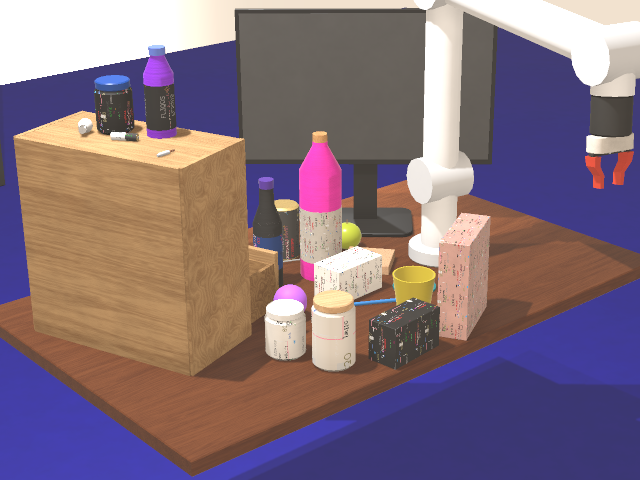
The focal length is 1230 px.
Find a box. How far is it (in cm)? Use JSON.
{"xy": [463, 275], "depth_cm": 227.8}
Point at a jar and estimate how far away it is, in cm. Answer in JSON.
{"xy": [333, 330], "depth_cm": 217.9}
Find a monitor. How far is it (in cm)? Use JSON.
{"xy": [354, 94], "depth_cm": 277.0}
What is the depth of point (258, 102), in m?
2.785
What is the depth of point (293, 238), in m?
2.674
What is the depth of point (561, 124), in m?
5.997
